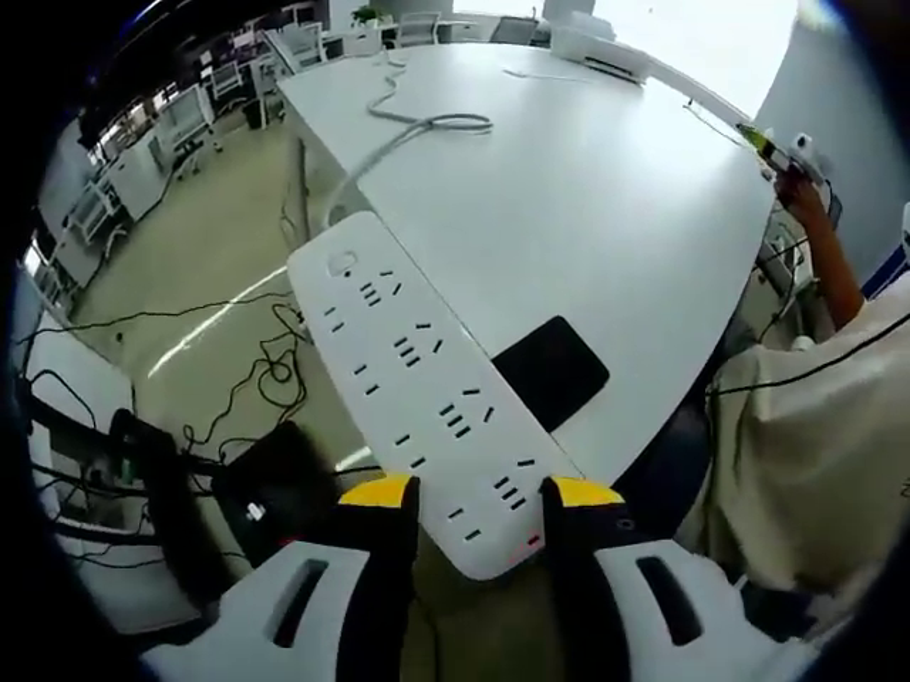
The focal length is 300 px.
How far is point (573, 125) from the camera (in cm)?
32.8
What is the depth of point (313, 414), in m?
0.84
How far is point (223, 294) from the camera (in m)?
0.99
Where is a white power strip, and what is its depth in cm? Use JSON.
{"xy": [421, 385], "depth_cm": 14.0}
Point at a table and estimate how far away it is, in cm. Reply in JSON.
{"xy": [597, 199], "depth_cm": 24.0}
